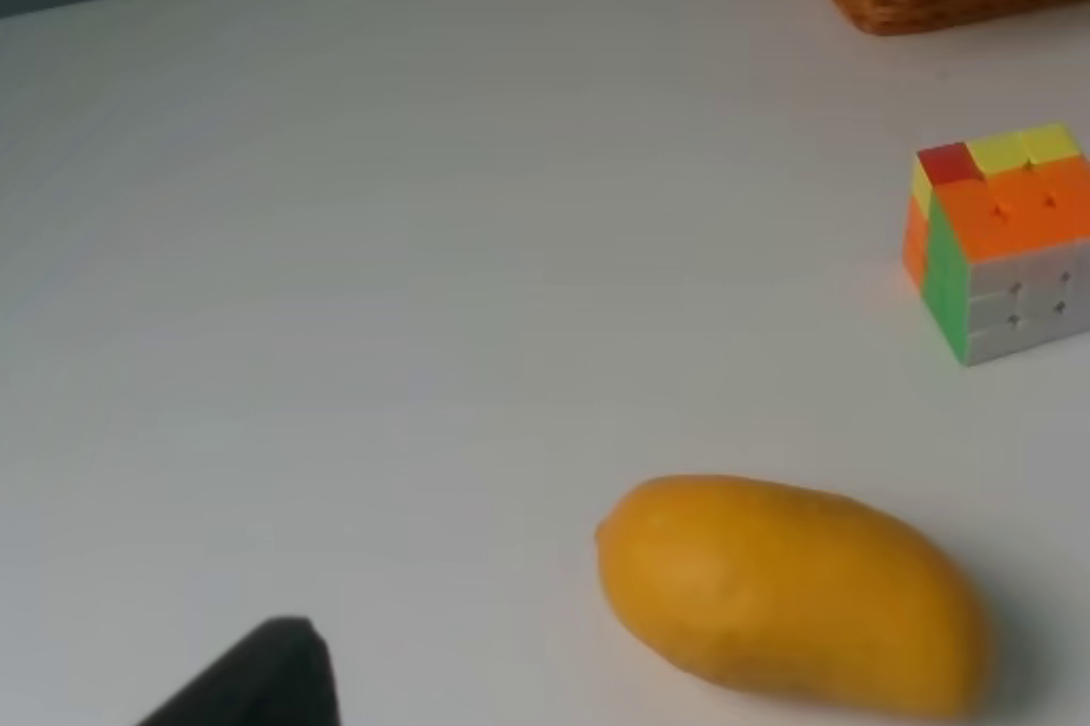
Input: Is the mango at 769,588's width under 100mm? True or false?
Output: True
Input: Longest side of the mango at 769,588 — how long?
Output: The actual length of the mango at 769,588 is close to 116mm.
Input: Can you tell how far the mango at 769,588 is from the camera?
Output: The estimated depth of the mango at 769,588 from the camera is 366mm.
